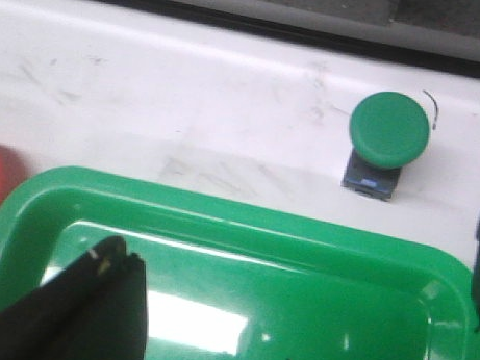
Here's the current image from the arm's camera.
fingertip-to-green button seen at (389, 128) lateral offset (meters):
0.041 to the right
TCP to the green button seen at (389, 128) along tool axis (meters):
0.129
